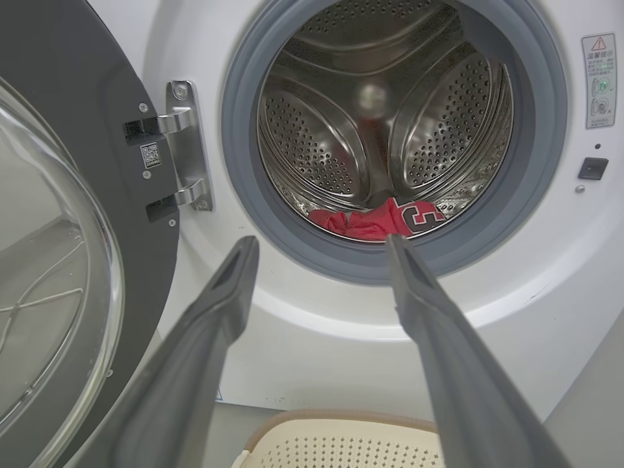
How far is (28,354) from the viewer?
0.853 feet

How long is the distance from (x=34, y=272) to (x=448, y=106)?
0.691 m

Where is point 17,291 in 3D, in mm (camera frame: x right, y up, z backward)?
(-218, -43, -244)

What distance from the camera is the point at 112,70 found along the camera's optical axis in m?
0.244

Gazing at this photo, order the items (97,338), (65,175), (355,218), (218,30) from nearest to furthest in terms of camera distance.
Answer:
(65,175)
(97,338)
(218,30)
(355,218)

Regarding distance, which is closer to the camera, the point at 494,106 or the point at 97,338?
the point at 97,338

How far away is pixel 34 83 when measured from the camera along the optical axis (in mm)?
206

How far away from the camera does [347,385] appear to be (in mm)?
495

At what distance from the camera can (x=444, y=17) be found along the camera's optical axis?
0.547 metres

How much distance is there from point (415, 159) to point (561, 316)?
433mm

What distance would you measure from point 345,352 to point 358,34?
55.7 cm

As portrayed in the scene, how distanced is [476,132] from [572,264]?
16.35 inches

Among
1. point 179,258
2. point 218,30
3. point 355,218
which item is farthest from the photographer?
point 355,218

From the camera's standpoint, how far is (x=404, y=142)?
0.686m

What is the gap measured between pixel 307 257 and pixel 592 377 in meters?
0.669

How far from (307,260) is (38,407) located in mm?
272

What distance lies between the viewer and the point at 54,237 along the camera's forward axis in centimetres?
23.7

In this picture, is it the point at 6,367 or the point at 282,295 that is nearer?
the point at 6,367

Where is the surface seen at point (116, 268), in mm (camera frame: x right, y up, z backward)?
(-120, -21, -204)

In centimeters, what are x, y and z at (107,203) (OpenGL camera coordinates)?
(-16.6, 2.5, -26.8)

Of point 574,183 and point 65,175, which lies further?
point 574,183

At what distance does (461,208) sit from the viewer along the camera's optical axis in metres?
0.423

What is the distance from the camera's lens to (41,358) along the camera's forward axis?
266mm
